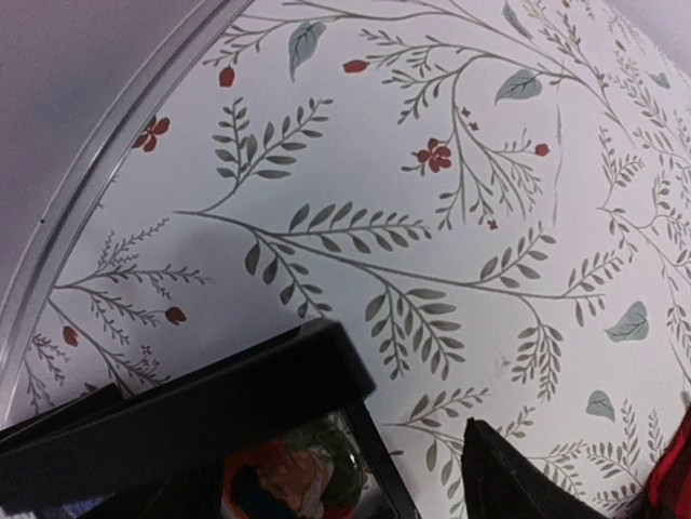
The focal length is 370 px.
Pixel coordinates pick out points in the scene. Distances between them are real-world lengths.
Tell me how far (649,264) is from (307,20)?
19.3 cm

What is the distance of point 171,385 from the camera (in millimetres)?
108

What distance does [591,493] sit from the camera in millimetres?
114

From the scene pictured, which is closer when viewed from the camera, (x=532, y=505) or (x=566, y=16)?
(x=532, y=505)

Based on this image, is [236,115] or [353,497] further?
[236,115]

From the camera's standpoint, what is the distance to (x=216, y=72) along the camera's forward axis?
0.416 ft

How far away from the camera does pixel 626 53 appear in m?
0.158

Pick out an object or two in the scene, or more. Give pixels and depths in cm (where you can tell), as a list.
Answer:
- metal frame rail [97,184]: 11.5 cm
- round coloured brooch [286,476]: 9.5 cm
- tray [184,411]

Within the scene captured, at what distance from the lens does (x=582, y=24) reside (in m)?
0.156

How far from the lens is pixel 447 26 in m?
0.142

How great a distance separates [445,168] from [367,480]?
0.112m

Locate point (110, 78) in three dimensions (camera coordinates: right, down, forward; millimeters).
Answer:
(-121, -92, 151)

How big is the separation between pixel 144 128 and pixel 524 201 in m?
0.149

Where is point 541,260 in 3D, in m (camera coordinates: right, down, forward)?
(0.076, 0.002, 0.128)

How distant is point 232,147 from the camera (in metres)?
0.122

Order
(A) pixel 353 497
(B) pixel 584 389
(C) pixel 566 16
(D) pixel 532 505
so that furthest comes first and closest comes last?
(C) pixel 566 16 → (B) pixel 584 389 → (A) pixel 353 497 → (D) pixel 532 505

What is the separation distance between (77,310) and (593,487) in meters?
0.223

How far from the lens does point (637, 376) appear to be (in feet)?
0.409
